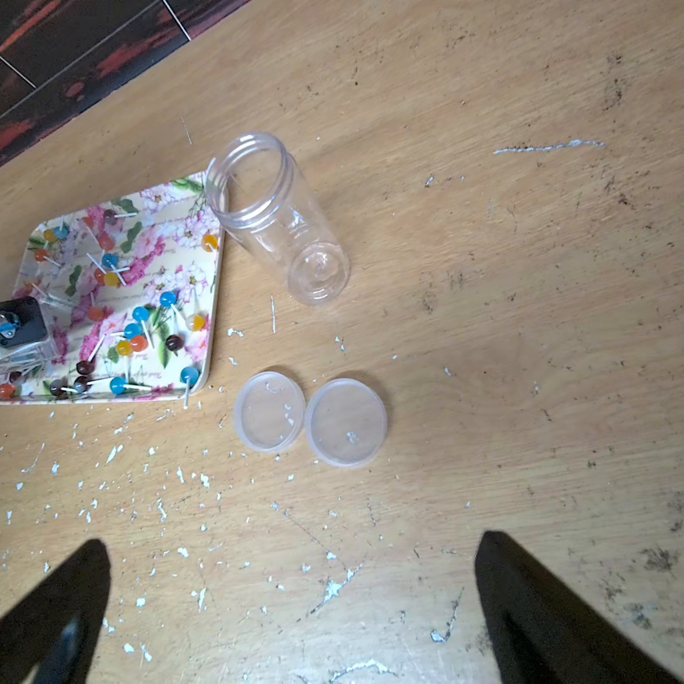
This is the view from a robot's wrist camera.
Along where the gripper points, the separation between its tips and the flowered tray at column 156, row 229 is thirty-four centimetres.
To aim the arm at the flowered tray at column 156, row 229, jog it fourteen centimetres left and zero centimetres up.
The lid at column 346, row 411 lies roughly seventeen centimetres from the fingertips.
